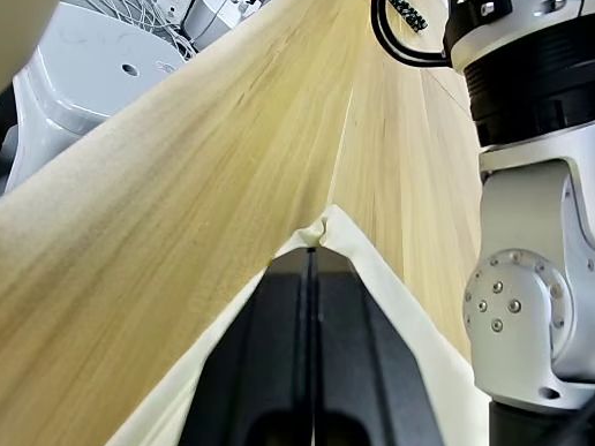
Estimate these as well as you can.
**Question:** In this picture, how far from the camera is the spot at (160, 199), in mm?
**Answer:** approximately 187 millimetres

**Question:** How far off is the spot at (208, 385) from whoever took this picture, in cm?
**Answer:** approximately 6.0 centimetres

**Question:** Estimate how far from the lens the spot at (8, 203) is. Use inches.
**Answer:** approximately 5.4 inches

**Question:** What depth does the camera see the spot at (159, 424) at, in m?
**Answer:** approximately 0.130 metres

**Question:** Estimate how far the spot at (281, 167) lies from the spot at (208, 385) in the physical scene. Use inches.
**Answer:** approximately 8.9 inches

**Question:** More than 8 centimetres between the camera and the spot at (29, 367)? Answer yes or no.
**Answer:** yes

